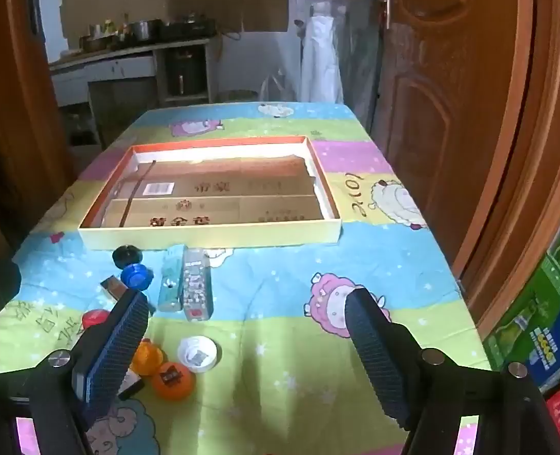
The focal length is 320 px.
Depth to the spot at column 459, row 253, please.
69.1 centimetres.

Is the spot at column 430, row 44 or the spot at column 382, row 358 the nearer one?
The spot at column 382, row 358.

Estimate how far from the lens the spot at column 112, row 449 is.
16.5 centimetres.

